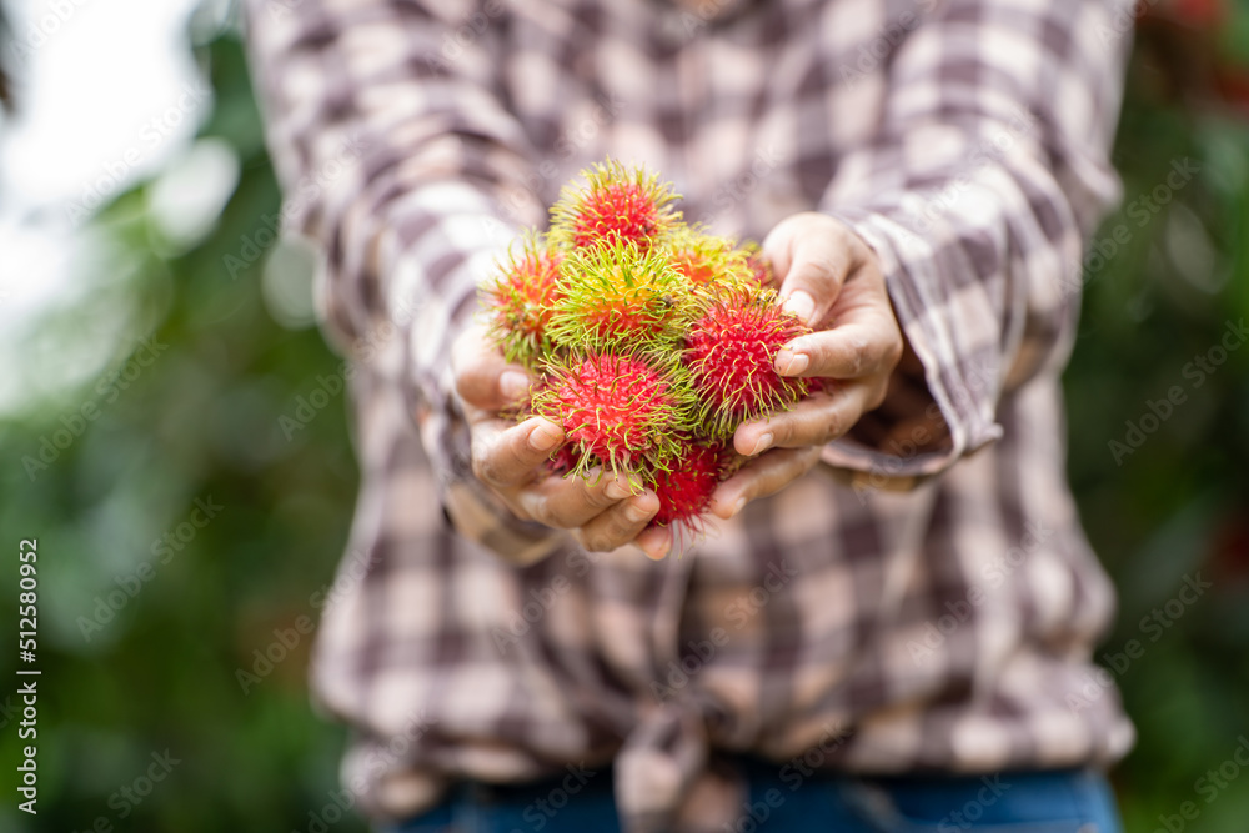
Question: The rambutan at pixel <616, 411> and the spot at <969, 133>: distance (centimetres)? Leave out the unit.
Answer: 24.2

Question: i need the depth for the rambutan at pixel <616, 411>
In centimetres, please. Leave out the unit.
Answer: 55.8

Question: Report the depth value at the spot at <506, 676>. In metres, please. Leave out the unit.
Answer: 0.771

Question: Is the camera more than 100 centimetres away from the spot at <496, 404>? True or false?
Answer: false

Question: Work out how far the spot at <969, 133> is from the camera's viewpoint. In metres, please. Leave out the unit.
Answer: 0.710

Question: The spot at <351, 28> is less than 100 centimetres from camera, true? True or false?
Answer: true

